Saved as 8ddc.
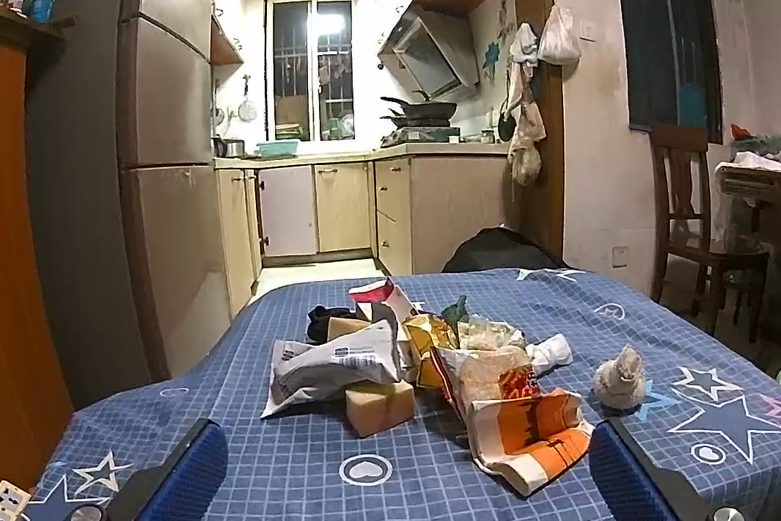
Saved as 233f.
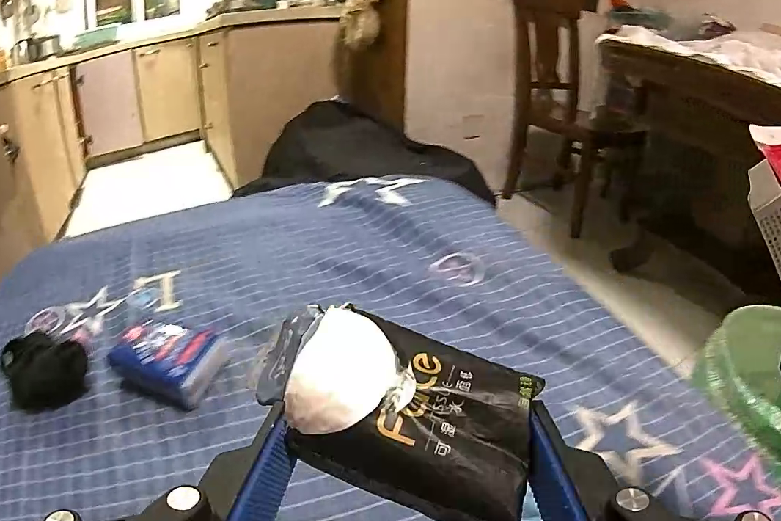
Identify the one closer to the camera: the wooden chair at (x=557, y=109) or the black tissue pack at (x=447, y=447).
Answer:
The black tissue pack
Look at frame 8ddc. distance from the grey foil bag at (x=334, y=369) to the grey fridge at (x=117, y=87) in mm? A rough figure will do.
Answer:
About 875 mm
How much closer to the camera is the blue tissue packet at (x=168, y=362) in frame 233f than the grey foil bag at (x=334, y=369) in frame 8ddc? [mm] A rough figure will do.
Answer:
146 mm
